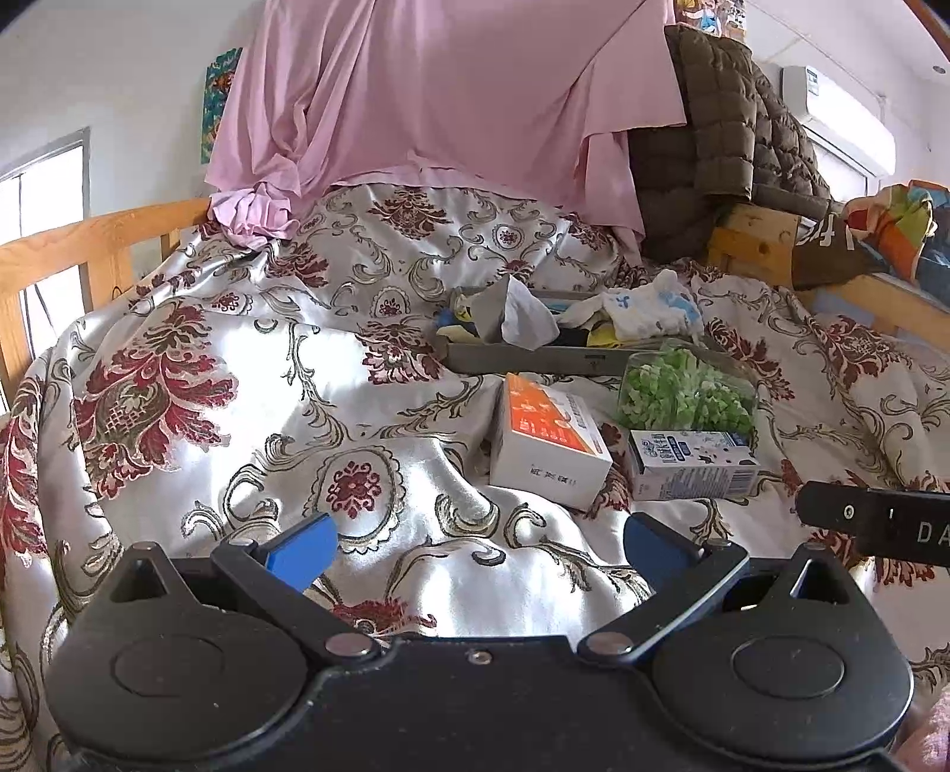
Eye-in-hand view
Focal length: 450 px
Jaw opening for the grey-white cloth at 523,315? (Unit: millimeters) around 79mm
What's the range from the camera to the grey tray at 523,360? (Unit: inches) around 19.6in
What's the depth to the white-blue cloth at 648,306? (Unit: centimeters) around 51.3cm
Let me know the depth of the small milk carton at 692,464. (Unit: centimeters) around 33.1cm
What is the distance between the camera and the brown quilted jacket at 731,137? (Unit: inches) around 27.7in
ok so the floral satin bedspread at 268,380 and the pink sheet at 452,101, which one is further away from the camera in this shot the pink sheet
